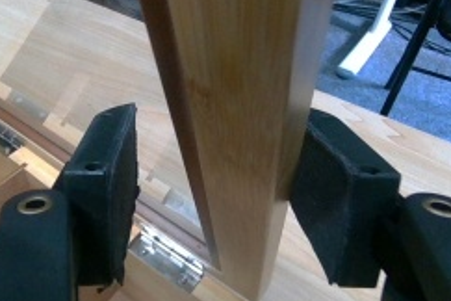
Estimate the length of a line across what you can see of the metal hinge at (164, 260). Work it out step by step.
Actual size ≈ 1.5 cm
Edges: (158, 270), (176, 244)
Size in pixels = √((176 - 158)² + (270 - 244)²) = 32 px
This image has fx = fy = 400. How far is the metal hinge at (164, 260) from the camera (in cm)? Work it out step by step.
Depth = focal length · actual size / size in pixels = 400 · 1.5 / 32 = 18.8 cm
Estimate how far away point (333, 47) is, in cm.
163.6
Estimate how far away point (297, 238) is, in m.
0.290
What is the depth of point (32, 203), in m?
0.070
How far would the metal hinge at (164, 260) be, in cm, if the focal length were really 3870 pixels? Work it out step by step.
Depth = focal length · actual size / size in pixels = 3870 · 1.5 / 32 = 181.4 cm
